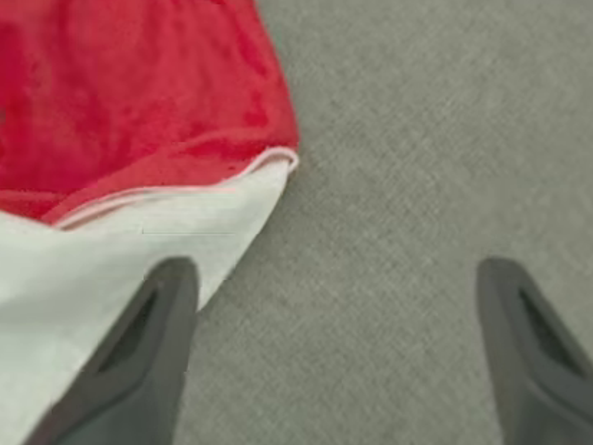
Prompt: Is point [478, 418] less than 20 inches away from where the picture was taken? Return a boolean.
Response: true

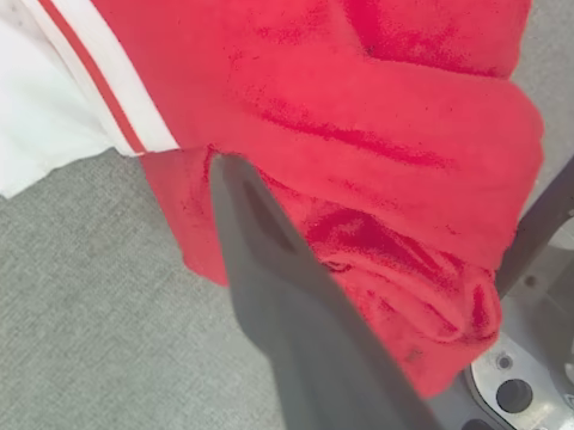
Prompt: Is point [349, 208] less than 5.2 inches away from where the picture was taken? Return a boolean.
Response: false

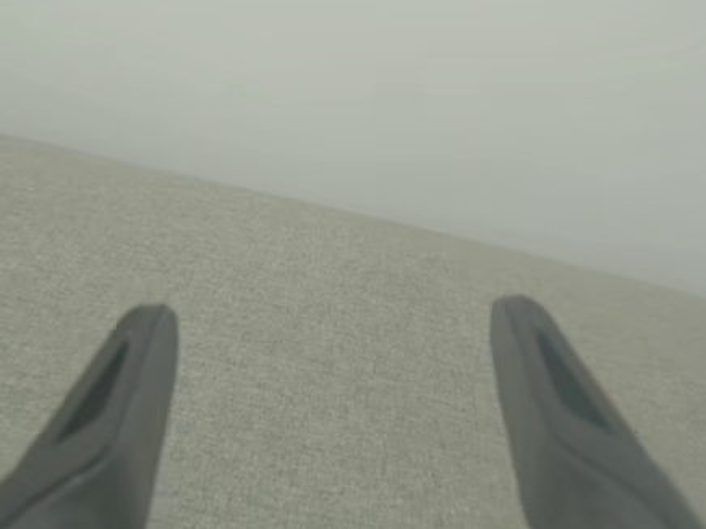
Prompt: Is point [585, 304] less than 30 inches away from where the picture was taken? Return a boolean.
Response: true

